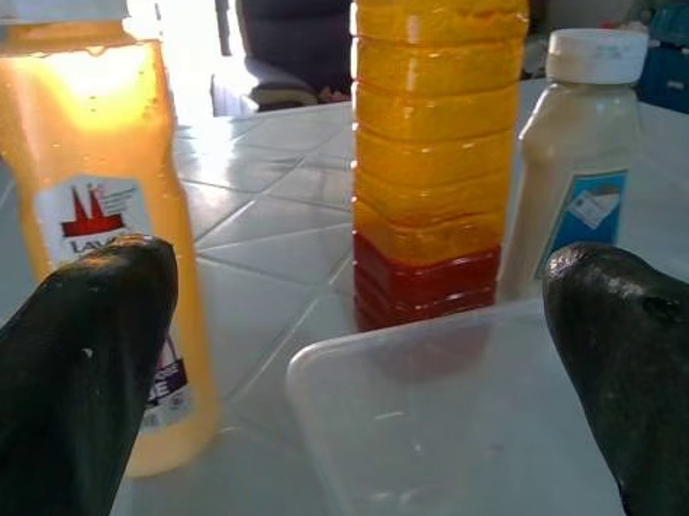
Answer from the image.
Distance to the spot at column 280, row 352 exceeds distance to the spot at column 327, row 506 by how much (cm)?
8.4 cm
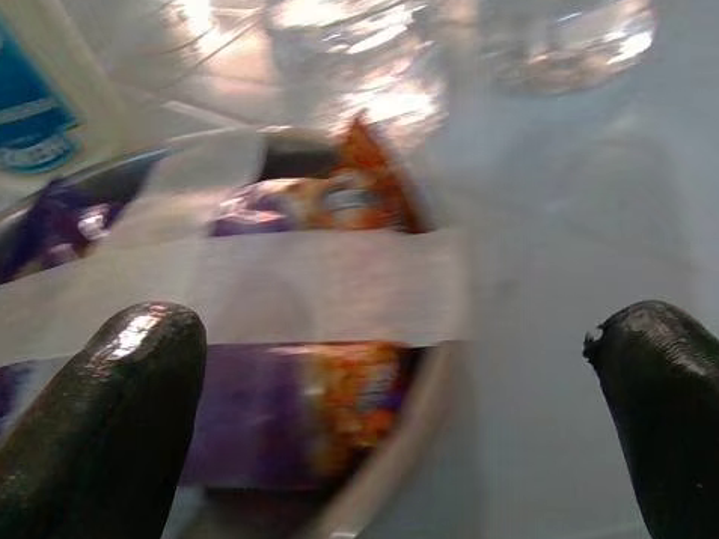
Distance to the spot at column 523, row 229 exceeds distance to the spot at column 116, row 338 by how much (cm)?
9.8 cm
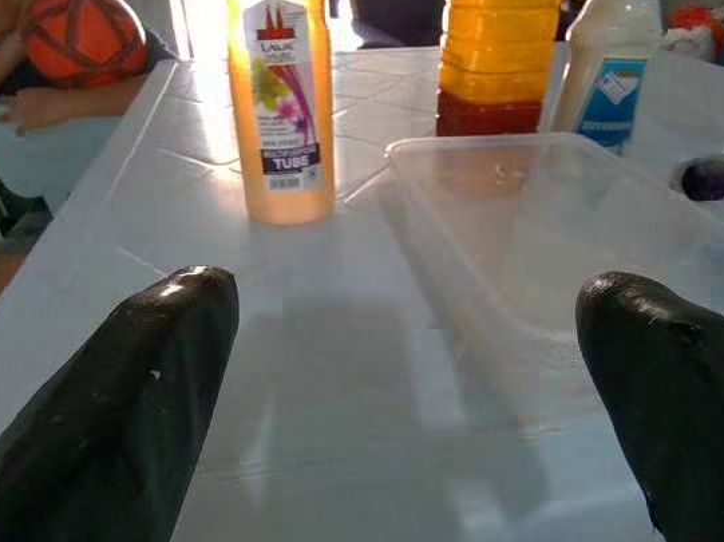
Distance to the spot at column 36, row 24 exceeds distance to the spot at column 477, row 2 by how much (cm)?
56.9 cm
